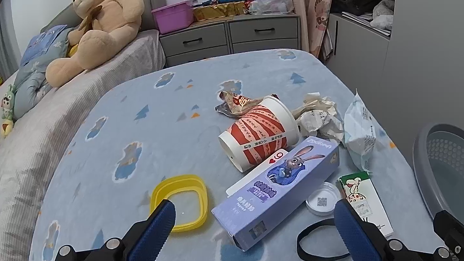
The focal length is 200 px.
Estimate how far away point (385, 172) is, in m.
0.225
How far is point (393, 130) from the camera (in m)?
0.695
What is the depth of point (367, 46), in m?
0.742
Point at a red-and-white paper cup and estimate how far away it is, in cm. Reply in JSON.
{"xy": [258, 133], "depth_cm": 21.7}
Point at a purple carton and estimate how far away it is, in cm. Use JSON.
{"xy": [279, 186], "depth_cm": 18.4}
